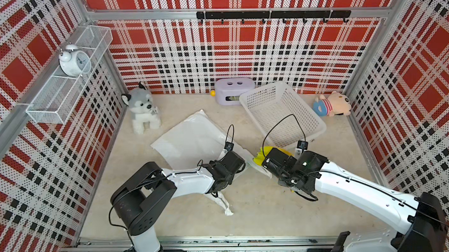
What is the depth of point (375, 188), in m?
0.466
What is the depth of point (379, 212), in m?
0.450
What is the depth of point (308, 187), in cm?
54.7
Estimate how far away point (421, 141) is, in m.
0.800
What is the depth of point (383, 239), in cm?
52.3
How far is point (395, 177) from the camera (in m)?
0.930
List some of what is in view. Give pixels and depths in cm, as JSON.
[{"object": "pink pig plush toy", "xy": [335, 103], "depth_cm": 110.5}]
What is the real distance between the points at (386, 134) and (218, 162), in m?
0.743
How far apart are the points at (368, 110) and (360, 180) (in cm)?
74.5
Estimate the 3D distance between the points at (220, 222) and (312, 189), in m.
0.421
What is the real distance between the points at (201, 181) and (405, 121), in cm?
80.0
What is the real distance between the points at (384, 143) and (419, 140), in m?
0.188
